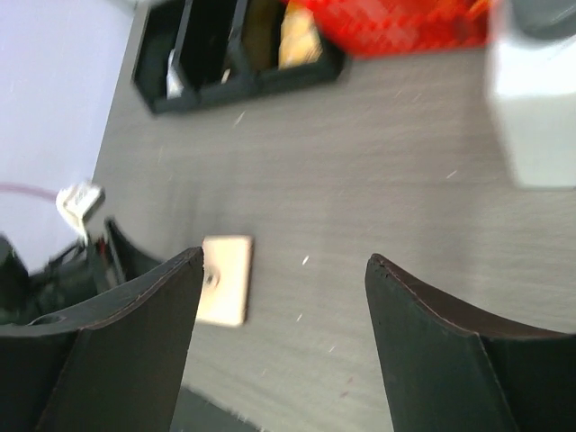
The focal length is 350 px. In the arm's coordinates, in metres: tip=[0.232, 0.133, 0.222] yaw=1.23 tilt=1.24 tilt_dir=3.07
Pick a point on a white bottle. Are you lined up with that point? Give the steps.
White bottle: at (531, 72)
Going straight down, the gripper lands at: (427, 287)
Error right in the image: about 0.098 m
Error up in the image: about 0.077 m
Image right, in the arm's axes = (cos(yaw), sin(yaw)) = (cos(1.23), sin(1.23)) = (0.334, 0.942)
Image up, in the arm's axes = (-sin(yaw), cos(yaw)) = (-0.942, 0.334)
Move = error right * image right + error up * image up = 0.098 * (0.334, 0.942) + 0.077 * (-0.942, 0.334) = (-0.040, 0.118) m
Goal = tip + move = (0.232, 0.133) + (-0.040, 0.118) = (0.192, 0.251) m
Distance to move = sqrt((-0.040)^2 + 0.118^2) = 0.125 m
Lined up (within 0.02 m)? 0.125 >= 0.02, so no
